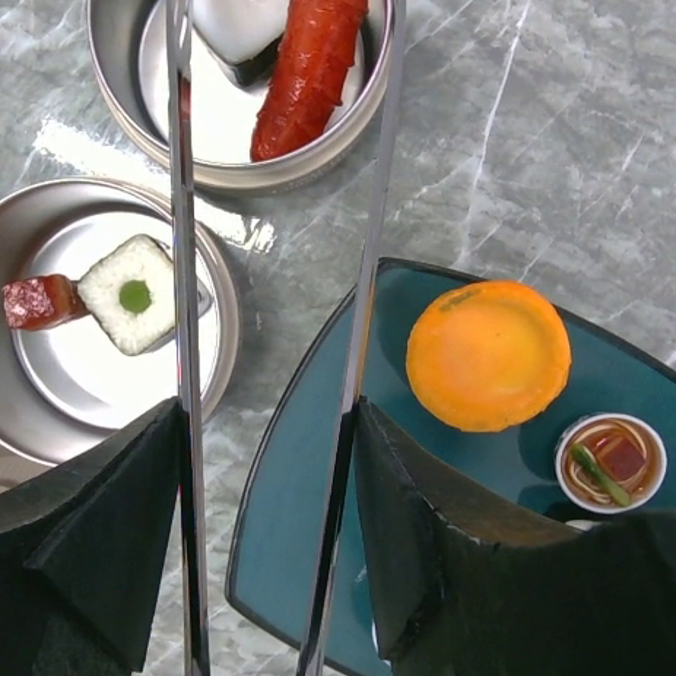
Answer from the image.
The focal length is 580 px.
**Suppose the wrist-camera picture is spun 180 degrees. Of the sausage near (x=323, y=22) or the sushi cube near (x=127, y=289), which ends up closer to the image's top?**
the sushi cube

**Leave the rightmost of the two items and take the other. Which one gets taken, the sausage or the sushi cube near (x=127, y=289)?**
the sushi cube

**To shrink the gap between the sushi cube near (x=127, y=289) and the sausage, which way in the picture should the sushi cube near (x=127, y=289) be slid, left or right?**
right

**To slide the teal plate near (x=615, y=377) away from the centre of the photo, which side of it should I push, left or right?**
left

